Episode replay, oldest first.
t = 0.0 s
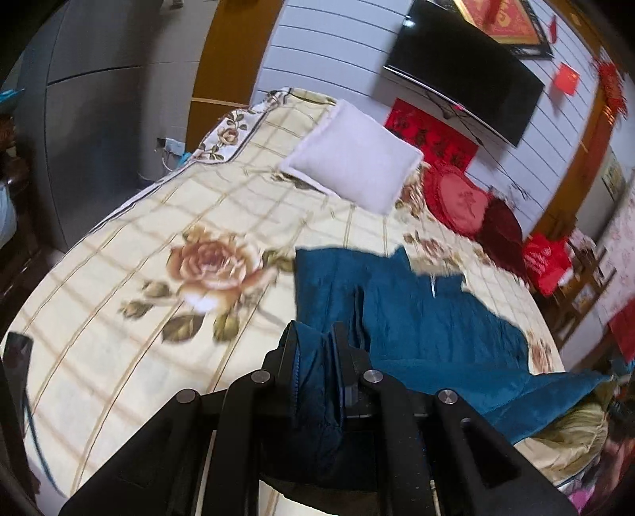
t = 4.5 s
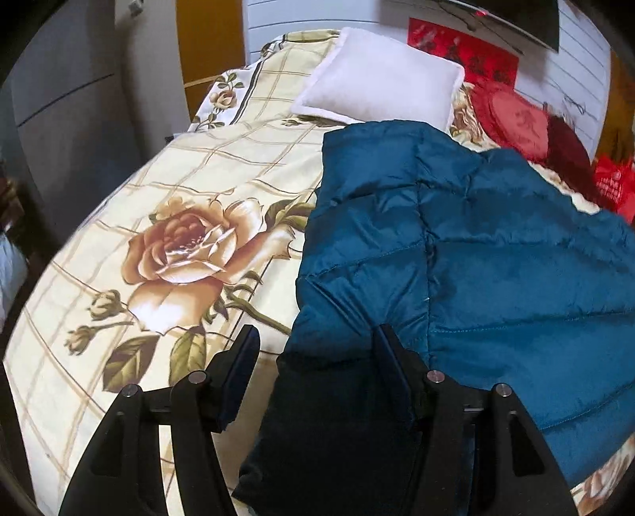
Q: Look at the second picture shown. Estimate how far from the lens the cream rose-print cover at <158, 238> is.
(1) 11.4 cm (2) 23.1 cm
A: 2
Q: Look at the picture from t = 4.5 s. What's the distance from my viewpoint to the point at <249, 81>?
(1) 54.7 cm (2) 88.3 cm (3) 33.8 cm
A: 1
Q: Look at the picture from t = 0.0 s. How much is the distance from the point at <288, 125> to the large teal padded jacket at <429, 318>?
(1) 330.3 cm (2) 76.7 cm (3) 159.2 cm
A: 2
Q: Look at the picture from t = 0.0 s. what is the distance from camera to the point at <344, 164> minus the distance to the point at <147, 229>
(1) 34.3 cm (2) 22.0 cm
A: 1
